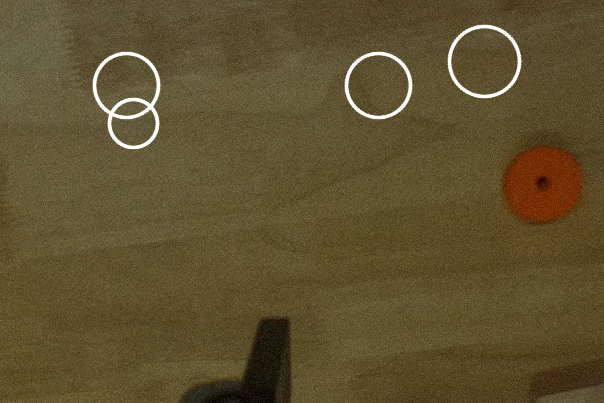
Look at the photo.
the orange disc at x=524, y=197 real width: 4cm
